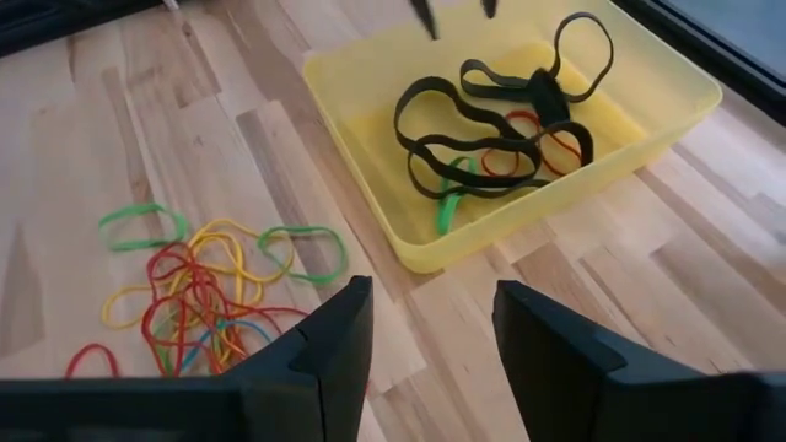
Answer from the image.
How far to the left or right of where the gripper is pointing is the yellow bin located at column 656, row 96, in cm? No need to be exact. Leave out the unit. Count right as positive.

20

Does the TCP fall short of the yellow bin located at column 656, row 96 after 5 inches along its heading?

yes

